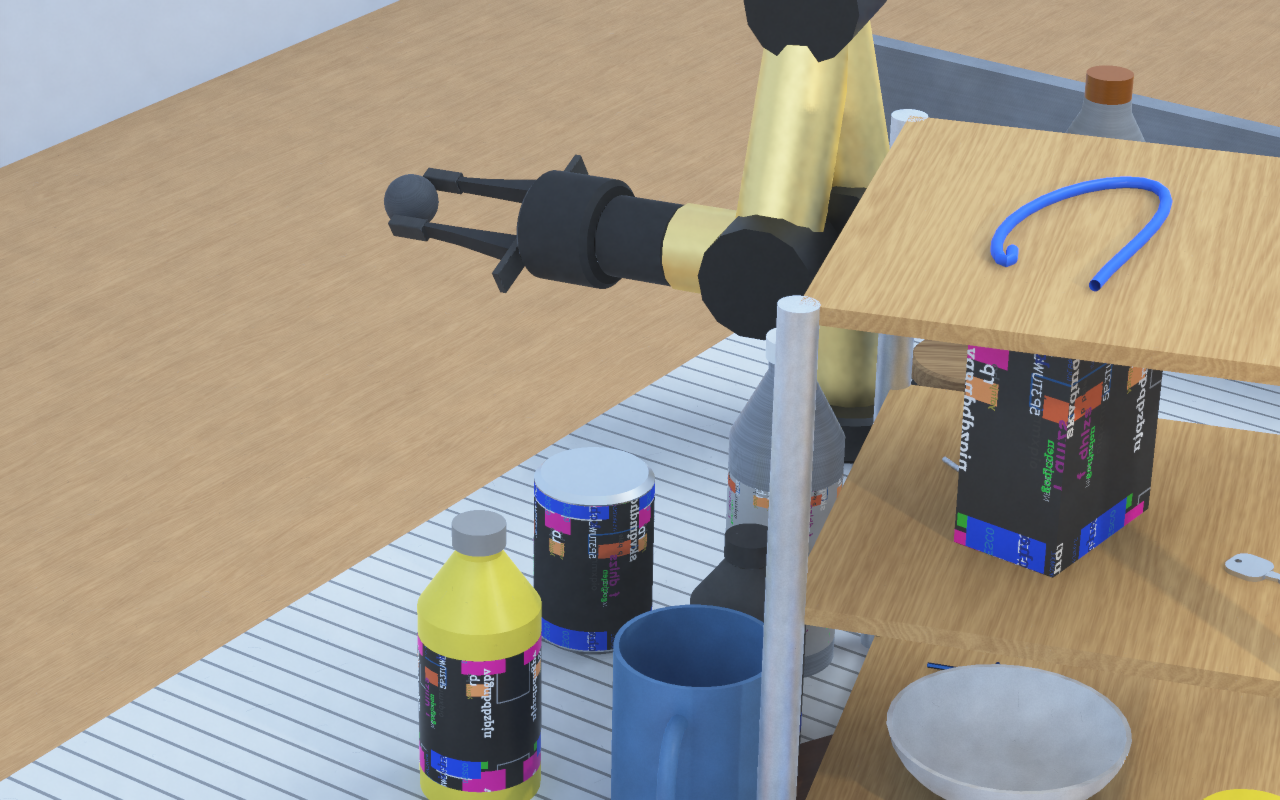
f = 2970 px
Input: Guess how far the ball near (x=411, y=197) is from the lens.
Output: 2.14 m
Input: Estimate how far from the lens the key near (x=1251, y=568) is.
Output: 1.57 m
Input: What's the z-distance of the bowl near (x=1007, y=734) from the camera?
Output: 1.73 m
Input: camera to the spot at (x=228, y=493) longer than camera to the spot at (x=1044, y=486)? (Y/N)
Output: Y
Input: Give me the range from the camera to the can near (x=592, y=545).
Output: 1.79 m
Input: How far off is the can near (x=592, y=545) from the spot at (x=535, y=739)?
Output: 0.16 m
